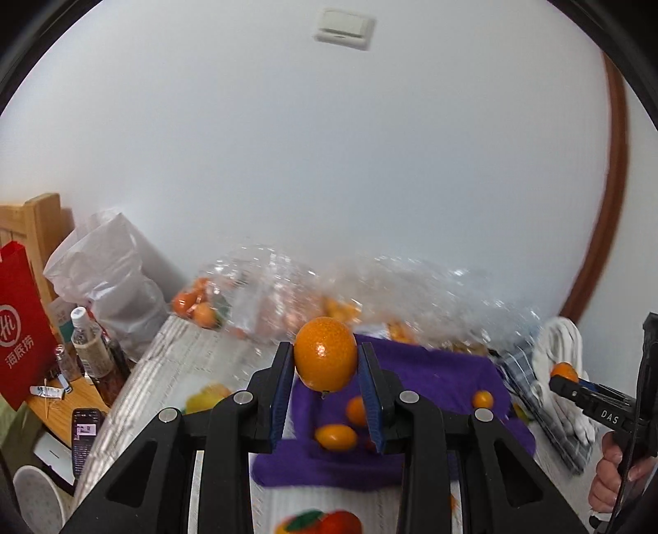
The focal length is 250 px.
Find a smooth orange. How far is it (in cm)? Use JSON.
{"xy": [325, 345], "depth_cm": 10.9}
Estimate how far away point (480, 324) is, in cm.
38.0
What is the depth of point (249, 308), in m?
0.336
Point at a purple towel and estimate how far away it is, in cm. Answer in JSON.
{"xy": [444, 377], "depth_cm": 36.4}
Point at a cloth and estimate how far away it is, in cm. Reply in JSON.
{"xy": [515, 366], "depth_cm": 37.3}
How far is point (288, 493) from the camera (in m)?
0.180
